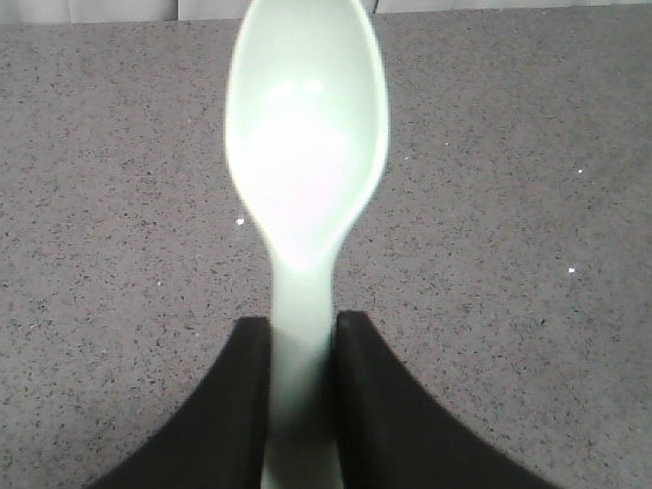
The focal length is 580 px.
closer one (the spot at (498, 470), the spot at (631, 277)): The spot at (498, 470)
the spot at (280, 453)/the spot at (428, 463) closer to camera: The spot at (428, 463)
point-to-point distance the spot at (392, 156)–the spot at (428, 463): 50.3 centimeters
